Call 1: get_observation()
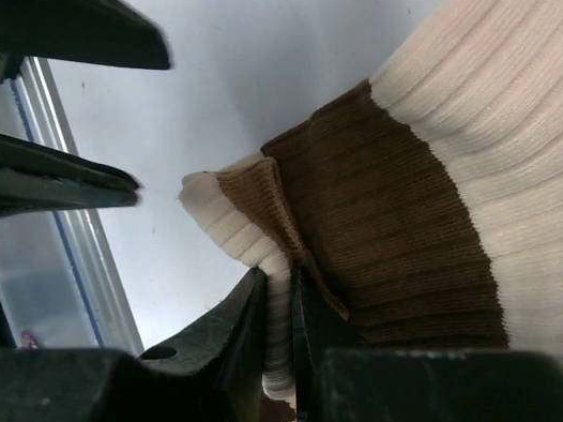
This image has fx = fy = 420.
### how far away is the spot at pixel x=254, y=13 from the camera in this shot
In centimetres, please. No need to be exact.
15 centimetres

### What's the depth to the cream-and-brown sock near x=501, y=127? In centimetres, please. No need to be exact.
9 centimetres

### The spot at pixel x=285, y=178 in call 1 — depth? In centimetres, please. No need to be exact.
14 centimetres

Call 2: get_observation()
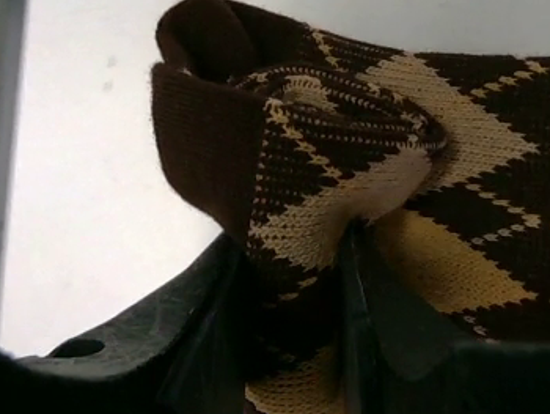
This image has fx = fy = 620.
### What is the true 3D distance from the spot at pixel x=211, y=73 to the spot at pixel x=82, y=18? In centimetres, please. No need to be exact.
7 centimetres

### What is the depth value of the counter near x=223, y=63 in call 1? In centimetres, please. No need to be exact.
16 centimetres

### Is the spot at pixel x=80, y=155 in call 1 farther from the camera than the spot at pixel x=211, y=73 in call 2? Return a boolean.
true

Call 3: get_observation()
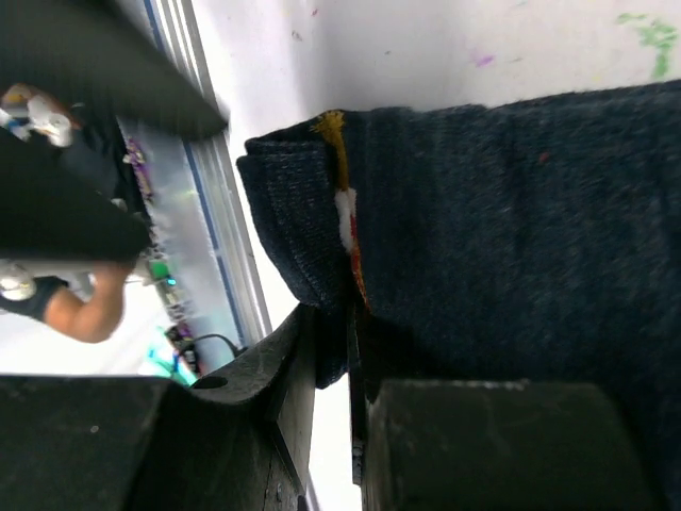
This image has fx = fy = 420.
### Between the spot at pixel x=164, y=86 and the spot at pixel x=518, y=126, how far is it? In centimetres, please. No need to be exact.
6 centimetres

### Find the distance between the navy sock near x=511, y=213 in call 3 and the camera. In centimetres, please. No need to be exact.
8 centimetres

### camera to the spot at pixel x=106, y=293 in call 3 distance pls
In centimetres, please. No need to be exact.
76 centimetres

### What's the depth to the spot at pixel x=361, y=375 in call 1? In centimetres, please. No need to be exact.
3 centimetres

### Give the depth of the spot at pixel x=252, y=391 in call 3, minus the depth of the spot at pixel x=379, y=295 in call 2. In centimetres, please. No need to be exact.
-3 centimetres

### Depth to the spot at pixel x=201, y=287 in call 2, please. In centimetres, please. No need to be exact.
10 centimetres

